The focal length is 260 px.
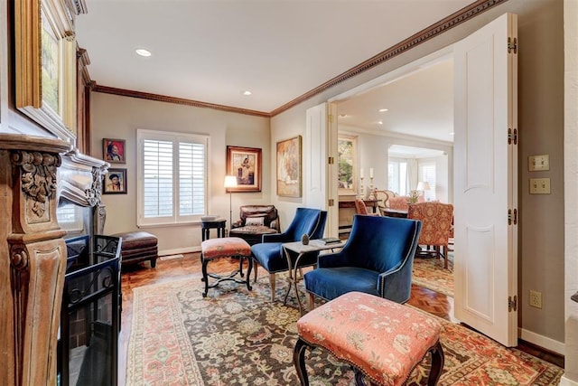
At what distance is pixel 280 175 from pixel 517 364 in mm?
4142

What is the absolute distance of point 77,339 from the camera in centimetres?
133

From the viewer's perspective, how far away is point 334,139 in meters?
3.80

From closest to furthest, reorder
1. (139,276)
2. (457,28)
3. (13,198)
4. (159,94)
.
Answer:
(13,198) → (457,28) → (139,276) → (159,94)

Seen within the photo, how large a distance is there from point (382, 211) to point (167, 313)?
4676 millimetres

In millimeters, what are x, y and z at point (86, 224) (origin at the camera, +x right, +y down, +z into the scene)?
(-1670, 260, 2104)

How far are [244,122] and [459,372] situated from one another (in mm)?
4940

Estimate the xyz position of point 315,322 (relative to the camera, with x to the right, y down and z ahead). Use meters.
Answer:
(0.14, 0.67, 1.33)

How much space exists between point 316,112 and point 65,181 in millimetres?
3246

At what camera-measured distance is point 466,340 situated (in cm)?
200

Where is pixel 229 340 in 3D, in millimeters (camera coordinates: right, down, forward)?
(-467, 1162, 2016)

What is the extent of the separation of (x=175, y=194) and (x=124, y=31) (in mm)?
2660

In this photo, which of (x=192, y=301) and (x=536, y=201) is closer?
(x=536, y=201)

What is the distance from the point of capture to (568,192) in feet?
4.90

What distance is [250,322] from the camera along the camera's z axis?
2.28m

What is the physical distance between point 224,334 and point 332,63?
10.7 feet

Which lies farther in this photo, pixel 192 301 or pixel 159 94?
pixel 159 94

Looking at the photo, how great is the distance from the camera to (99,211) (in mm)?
2814

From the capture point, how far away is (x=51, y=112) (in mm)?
1489

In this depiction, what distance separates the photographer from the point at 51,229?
0.72 m

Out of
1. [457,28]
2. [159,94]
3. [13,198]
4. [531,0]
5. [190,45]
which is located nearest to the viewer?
[13,198]

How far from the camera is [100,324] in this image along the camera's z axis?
1536mm

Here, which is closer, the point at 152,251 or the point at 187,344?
the point at 187,344
